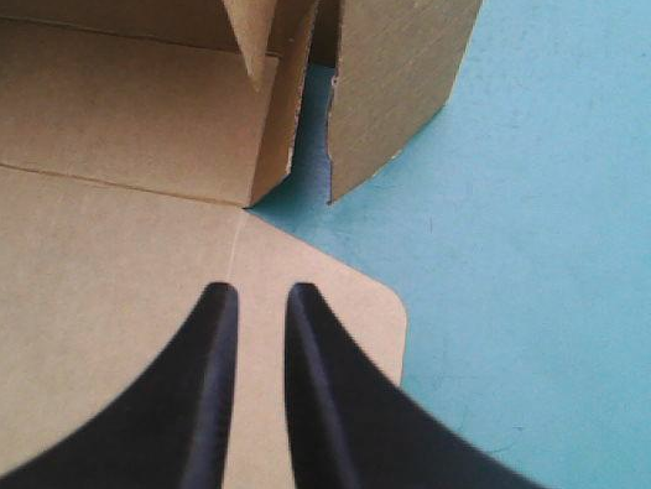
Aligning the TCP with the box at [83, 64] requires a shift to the left.
